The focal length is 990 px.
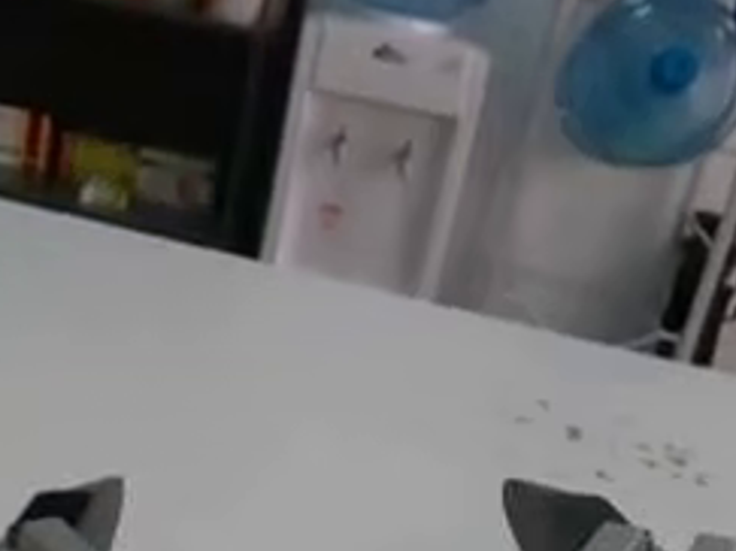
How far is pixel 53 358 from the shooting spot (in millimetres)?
499

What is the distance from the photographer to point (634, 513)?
488mm

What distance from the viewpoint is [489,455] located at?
0.507 meters

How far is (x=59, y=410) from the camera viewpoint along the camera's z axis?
0.452 metres

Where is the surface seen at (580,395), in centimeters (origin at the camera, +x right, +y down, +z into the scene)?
(12.3, 7.1, 60.3)

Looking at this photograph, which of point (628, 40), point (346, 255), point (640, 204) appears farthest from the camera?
point (640, 204)

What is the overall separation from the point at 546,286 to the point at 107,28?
101.6 centimetres

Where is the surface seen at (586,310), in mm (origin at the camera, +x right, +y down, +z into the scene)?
(432, 70, 2052)

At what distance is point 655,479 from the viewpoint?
20.63 inches

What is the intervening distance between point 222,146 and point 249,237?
0.753ft

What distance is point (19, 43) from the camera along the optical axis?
6.378 feet

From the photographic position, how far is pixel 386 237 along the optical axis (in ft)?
5.526

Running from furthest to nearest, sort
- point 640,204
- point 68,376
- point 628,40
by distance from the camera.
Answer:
point 640,204 → point 628,40 → point 68,376

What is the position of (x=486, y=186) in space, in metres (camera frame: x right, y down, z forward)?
(0.220, -0.171, 1.935)

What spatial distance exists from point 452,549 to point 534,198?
5.258ft

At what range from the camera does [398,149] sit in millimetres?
1615

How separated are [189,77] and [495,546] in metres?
1.640

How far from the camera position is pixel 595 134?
158.8cm

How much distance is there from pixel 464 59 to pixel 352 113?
0.633 ft

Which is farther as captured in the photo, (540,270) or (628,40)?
(540,270)

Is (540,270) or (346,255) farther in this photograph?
(540,270)

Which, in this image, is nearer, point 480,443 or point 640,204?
point 480,443

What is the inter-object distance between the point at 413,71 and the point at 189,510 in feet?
4.015
